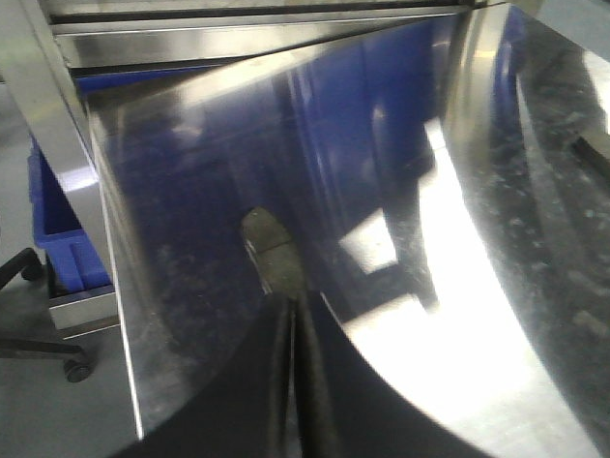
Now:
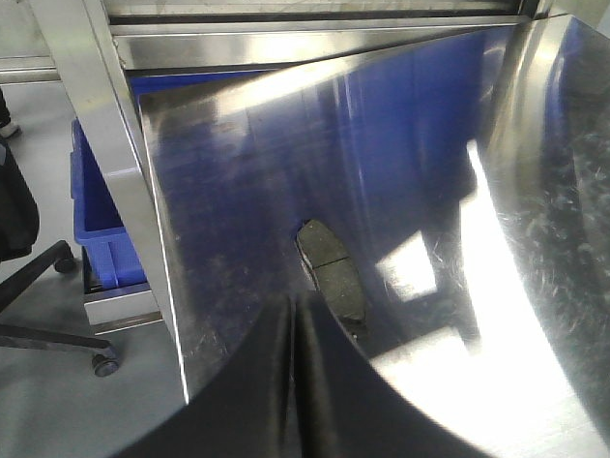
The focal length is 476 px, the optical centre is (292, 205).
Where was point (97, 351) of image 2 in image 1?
[68, 357]
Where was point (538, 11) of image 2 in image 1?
[478, 0]
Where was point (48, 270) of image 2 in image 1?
[15, 278]
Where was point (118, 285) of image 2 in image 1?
[83, 288]
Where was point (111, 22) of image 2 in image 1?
[52, 22]
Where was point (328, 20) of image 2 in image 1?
[273, 14]
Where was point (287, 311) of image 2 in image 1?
on the gripper
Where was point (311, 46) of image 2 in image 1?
[258, 40]
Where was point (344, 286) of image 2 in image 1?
[286, 268]
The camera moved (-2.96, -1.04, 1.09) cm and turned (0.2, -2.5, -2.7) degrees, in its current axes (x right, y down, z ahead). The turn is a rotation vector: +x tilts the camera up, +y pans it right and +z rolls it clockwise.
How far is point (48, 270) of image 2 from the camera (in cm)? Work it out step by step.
Match in image 1: (15, 278)
Lens distortion: small
Corrected for the turn = (15, 278) rotated by (-0.2, 2.5, 2.7) degrees = (39, 266)
Disparity in x = 39 − 48 = -9 px, too small to triangulate
Estimated depth ≈ 138.0 cm
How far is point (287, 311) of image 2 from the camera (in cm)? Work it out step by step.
Match in image 1: it moves with the camera, so can't triangulate
Estimated depth ≈ 10.3 cm
